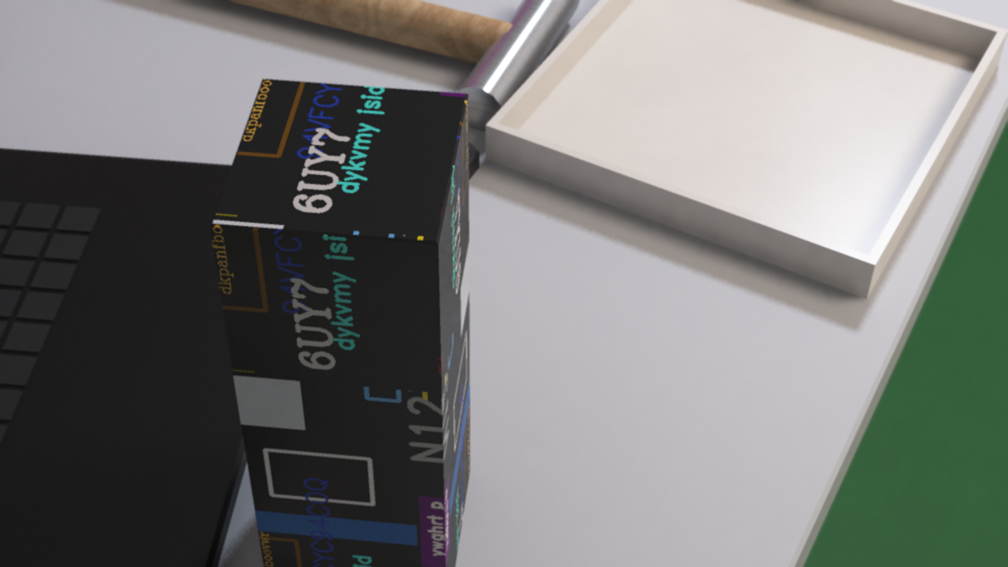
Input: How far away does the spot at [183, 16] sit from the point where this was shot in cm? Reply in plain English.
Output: Relative to the camera, the spot at [183, 16] sits at a depth of 86.5 cm.
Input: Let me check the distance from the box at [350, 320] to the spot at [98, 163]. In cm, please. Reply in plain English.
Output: The direct distance between the box at [350, 320] and the spot at [98, 163] works out to 32.0 cm.
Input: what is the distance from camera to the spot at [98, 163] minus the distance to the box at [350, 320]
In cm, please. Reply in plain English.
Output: The difference in camera distance, the spot at [98, 163] minus the box at [350, 320], is 27.6 cm.
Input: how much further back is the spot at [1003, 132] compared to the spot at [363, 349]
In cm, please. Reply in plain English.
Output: Taking the spot at [363, 349] as the reference, the spot at [1003, 132] is farther away by 169.2 cm.
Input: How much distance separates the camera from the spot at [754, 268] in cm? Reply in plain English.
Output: The spot at [754, 268] has a depth from the camera of 72.6 cm.
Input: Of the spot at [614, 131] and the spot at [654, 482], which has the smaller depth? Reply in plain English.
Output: In this photo, of the spot at [614, 131] and the spot at [654, 482], the one closer to the camera is the spot at [654, 482].
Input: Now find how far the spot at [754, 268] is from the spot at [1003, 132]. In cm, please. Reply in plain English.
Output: From the spot at [1003, 132] to the spot at [754, 268] it is 157.7 cm.
